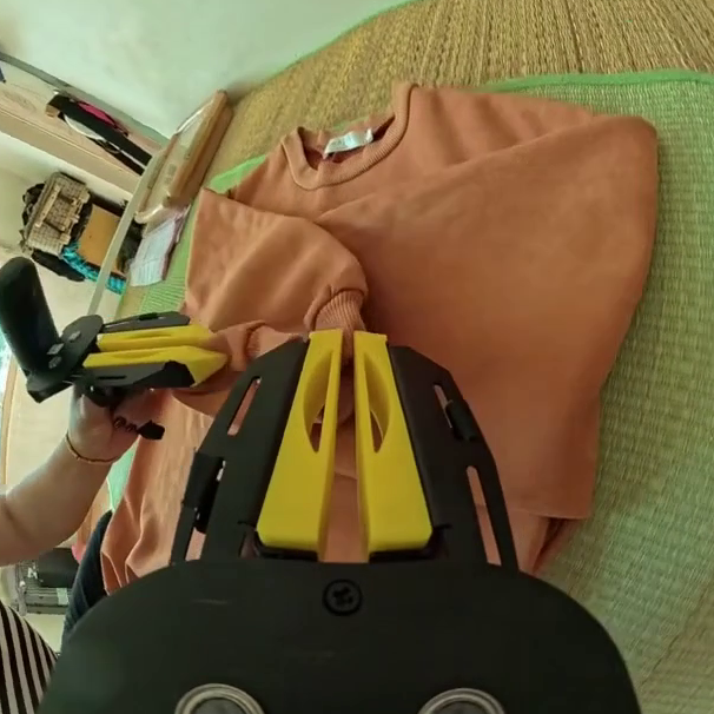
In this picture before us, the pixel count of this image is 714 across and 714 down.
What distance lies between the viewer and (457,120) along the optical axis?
0.815 feet

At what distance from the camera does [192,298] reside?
0.470 m

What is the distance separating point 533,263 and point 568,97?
184mm

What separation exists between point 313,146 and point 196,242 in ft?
0.801

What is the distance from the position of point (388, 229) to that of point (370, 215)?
0.080ft

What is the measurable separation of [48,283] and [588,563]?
13.271 ft

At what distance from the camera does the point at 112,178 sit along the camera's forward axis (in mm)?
1724

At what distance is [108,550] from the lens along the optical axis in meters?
0.465

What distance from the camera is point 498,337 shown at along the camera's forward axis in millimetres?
203

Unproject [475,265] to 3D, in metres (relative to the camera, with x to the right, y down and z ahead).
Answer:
(0.086, -0.065, 0.225)

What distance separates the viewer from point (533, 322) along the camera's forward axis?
0.188 metres

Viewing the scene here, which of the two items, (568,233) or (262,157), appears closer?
(568,233)

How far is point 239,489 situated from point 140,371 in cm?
16.8

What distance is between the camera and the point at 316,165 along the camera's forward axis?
0.398m

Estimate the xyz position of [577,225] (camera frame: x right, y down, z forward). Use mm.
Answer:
(144, -83, 177)

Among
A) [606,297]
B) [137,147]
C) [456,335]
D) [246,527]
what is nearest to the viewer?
[246,527]

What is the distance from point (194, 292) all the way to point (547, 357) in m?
0.476

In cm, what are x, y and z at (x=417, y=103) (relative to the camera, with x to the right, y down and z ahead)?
(6.3, -25.3, 27.1)

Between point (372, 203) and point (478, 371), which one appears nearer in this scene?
point (478, 371)

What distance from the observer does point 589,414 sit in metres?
0.160

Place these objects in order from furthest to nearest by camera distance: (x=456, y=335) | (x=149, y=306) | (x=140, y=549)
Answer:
(x=149, y=306) → (x=140, y=549) → (x=456, y=335)

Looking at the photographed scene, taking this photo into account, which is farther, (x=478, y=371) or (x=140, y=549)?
(x=140, y=549)

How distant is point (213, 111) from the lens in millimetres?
702
